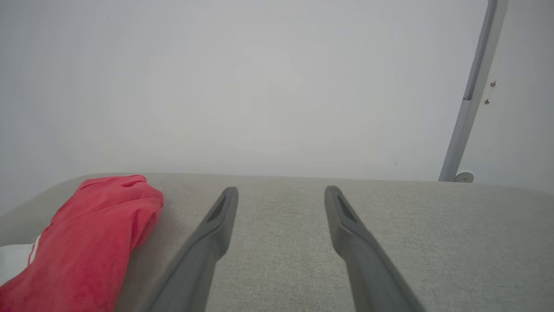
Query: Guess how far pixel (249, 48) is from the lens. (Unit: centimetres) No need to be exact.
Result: 45 centimetres.
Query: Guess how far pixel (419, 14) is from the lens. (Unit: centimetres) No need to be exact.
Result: 38 centimetres.
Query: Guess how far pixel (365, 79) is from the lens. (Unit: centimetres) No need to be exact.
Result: 44 centimetres.
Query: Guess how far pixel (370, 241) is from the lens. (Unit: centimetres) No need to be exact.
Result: 7 centimetres.
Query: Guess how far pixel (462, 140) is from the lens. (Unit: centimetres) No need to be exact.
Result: 52 centimetres.
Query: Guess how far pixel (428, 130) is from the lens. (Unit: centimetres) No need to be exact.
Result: 46 centimetres.
